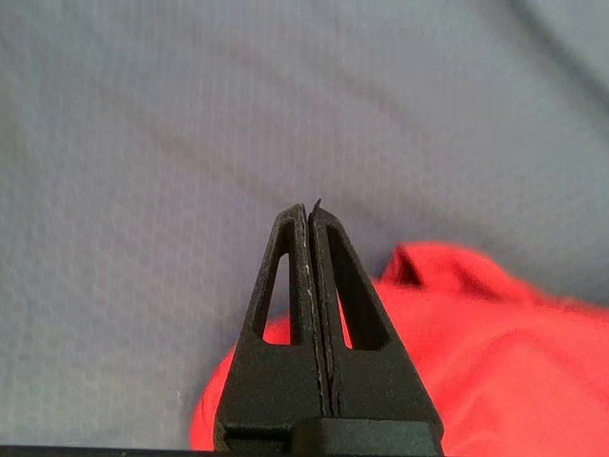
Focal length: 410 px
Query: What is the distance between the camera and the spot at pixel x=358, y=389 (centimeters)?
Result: Along the camera's viewing axis, the spot at pixel x=358, y=389 is 7.6 centimeters out.
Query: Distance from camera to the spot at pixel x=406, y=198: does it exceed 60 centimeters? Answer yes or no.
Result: no
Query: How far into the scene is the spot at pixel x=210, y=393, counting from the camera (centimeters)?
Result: The z-distance from the camera to the spot at pixel x=210, y=393 is 19.8 centimeters.
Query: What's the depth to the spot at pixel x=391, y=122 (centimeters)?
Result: Seen from the camera, the spot at pixel x=391, y=122 lies at a depth of 23.7 centimeters.
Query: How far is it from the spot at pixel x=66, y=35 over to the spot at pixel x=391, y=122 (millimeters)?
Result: From the spot at pixel x=66, y=35 to the spot at pixel x=391, y=122 it is 180 millimeters.
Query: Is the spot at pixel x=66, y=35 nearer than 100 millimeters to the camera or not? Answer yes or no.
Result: no
